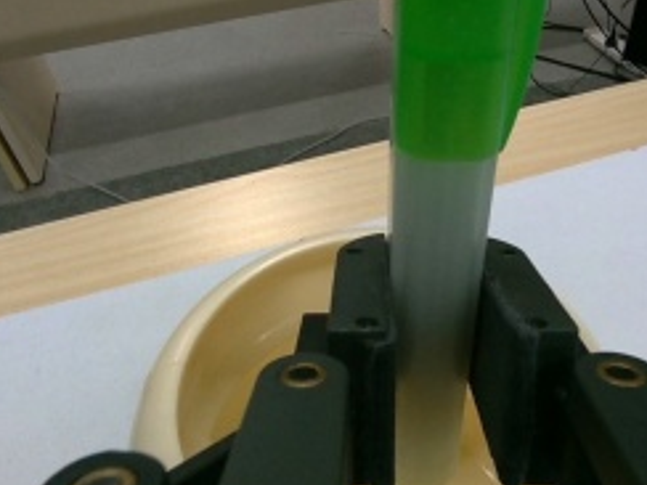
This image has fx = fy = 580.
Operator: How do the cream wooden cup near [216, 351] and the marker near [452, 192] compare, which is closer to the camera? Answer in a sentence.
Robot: The marker is closer.
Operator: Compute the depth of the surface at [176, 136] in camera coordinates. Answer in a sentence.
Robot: It's about 6.0 feet away.
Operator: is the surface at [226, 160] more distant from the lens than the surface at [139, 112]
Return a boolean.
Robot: false
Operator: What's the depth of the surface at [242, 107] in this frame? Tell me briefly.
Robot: Approximately 6.3 feet.
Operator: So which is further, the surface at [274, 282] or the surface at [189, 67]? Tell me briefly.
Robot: The surface at [189, 67].
